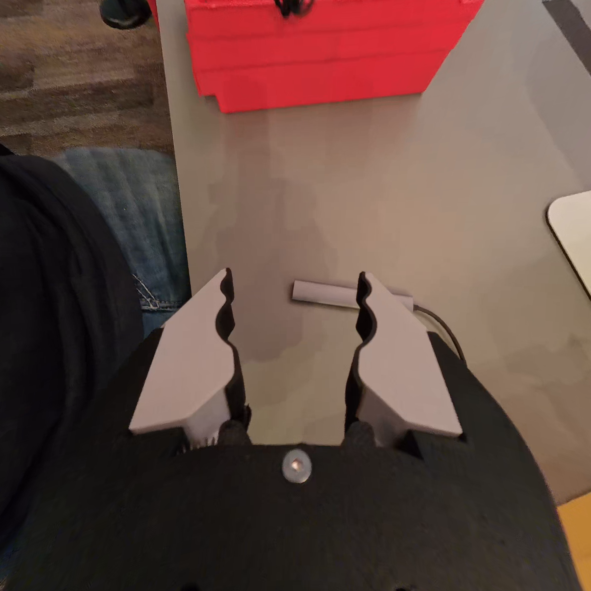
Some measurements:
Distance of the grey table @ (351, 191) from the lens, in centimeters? 28.7 cm
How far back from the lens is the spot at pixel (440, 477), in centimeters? 4.8 cm
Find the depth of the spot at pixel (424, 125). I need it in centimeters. 31.5 cm
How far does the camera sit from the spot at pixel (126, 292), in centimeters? 25.0 cm
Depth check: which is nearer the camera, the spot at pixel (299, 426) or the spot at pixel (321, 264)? the spot at pixel (299, 426)
